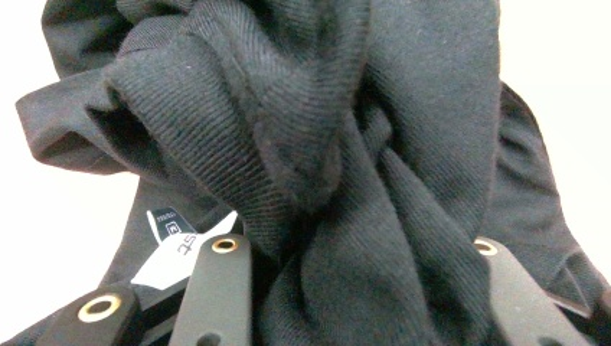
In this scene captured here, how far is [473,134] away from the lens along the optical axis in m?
0.066

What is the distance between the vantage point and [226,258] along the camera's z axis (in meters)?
0.069

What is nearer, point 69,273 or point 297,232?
point 297,232

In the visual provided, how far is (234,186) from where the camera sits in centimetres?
6.3

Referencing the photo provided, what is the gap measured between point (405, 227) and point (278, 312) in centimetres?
3.2

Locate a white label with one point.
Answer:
(177, 250)

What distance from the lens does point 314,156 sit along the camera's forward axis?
5.5 cm

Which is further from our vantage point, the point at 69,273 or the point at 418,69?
the point at 69,273

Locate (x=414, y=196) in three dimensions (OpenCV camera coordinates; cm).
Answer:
(2.1, 0.5, 6.1)

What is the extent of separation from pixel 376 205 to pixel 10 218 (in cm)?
19.8

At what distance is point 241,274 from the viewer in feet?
0.209

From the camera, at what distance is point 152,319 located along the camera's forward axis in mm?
62

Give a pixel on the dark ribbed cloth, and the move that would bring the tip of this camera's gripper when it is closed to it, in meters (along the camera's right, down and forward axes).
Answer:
(317,160), offset (-0.007, -0.010, -0.058)

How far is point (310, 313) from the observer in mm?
65

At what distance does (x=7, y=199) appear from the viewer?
6.57 inches

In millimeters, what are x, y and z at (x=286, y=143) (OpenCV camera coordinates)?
(-3, -5, 55)

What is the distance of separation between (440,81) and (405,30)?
0.49 inches

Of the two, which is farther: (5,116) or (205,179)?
(5,116)

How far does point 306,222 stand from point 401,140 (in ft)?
0.085
